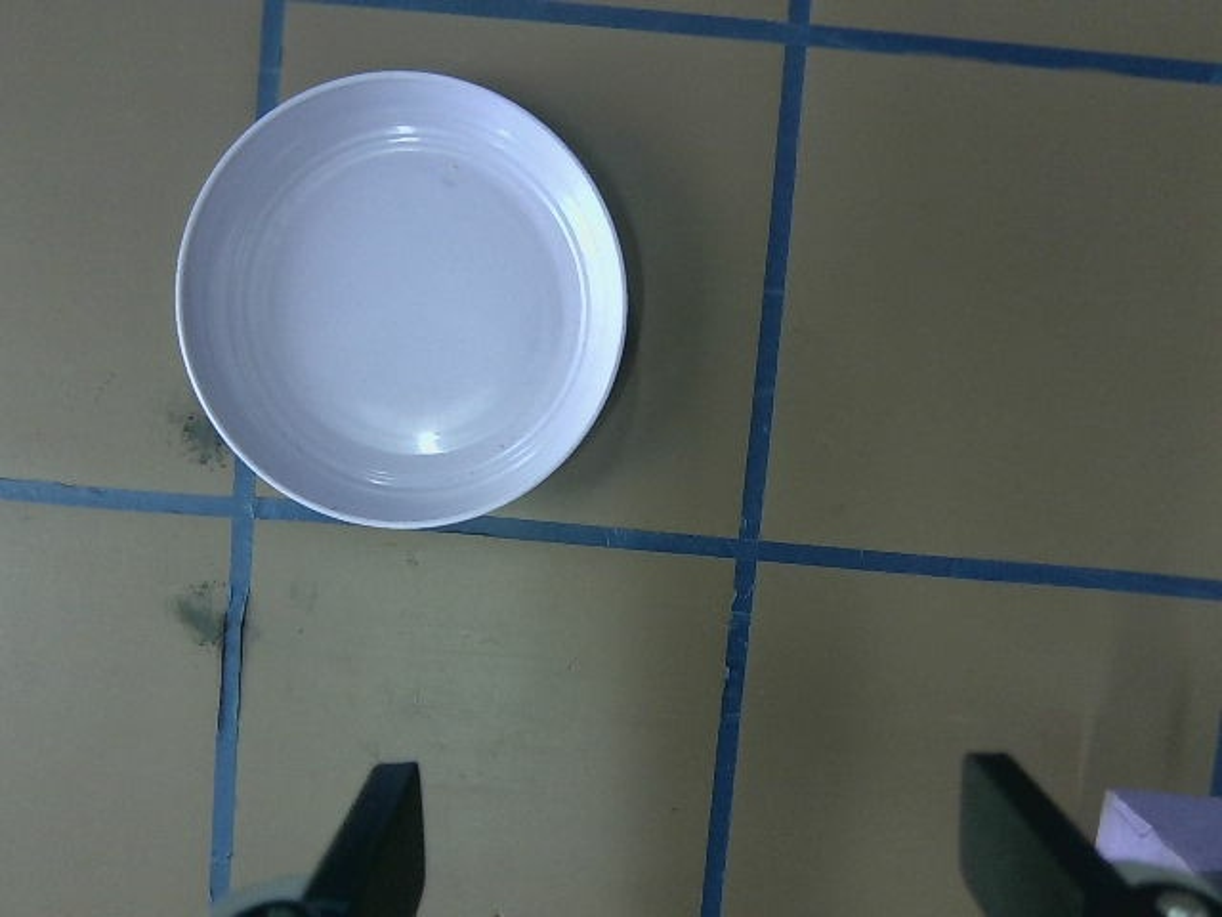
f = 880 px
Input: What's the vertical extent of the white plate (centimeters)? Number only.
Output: 2.3
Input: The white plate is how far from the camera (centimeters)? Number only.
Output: 40.5
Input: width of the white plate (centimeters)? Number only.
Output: 19.6
